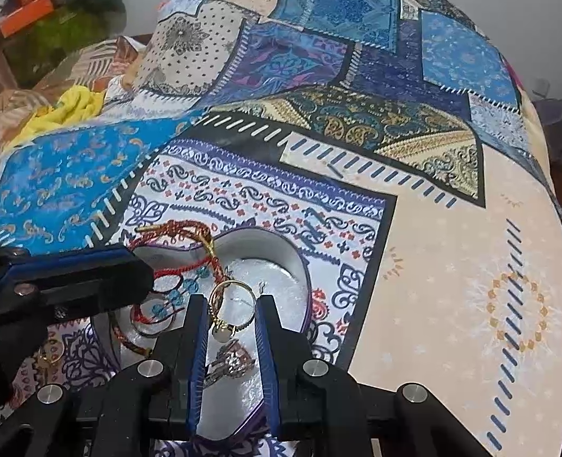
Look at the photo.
What's the z-distance of the heart-shaped box at (293, 271) from the camera, in m? Round it. Use a full sentence.
=> The camera sees the heart-shaped box at (293, 271) at a depth of 0.15 m.
Of the surface at (476, 231) and the surface at (346, 308), which one is farther from the camera? Use a full sentence.
=> Between the surface at (476, 231) and the surface at (346, 308), the one that lies farther from the camera is the surface at (476, 231).
Work out how far the surface at (484, 94) is from the camera's viewpoint. (Unit: m) Round it. Use a full sentence.
=> The camera is separated from the surface at (484, 94) by 0.45 m.
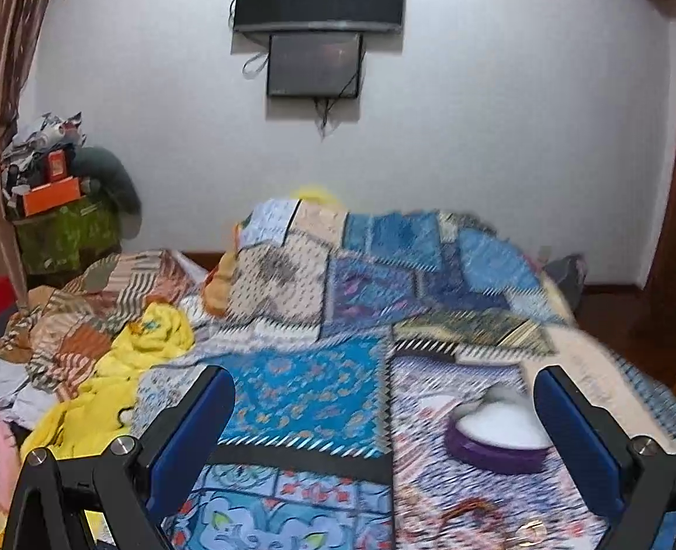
What's the z-distance of the patchwork bedspread at (301, 399) from the camera, in m? Round it. Use a full sentence.
=> The camera sees the patchwork bedspread at (301, 399) at a depth of 0.37 m.
Of the surface at (434, 17) and the purple heart-shaped box at (500, 437), which one is farther from the camera? Use a full sentence.
=> Between the surface at (434, 17) and the purple heart-shaped box at (500, 437), the one that lies farther from the camera is the surface at (434, 17).
Work out how far the surface at (652, 323) is from the camera's viewpoint. (Unit: m) Round it. Use a full sentence.
=> The camera is separated from the surface at (652, 323) by 1.50 m.
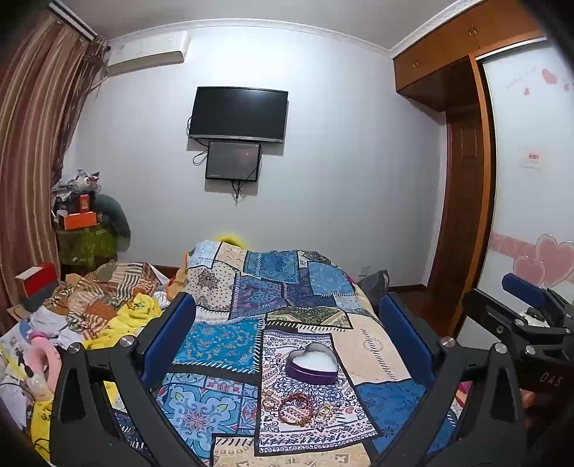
What's the z-distance of the wall-mounted television at (239, 115) from the camera, in m? Round it. Use a full sentence.
=> The camera sees the wall-mounted television at (239, 115) at a depth of 1.47 m.
Of the open purple heart-shaped tin at (312, 363) and the patchwork quilt at (222, 341), which one is farther from the camera? Use a full sentence.
=> Between the open purple heart-shaped tin at (312, 363) and the patchwork quilt at (222, 341), the one that lies farther from the camera is the patchwork quilt.
Work out how far the surface at (461, 291) is from the camera's viewpoint. (Unit: m) Round it. Use a full sentence.
=> The camera is separated from the surface at (461, 291) by 1.52 m.
